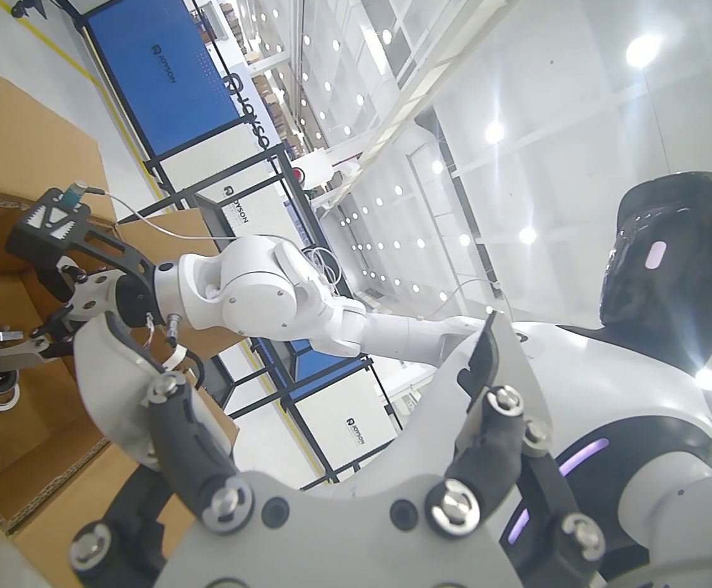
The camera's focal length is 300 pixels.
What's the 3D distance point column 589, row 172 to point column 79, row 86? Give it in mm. 5581 millimeters
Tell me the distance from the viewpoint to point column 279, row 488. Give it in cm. 5.9 centimeters
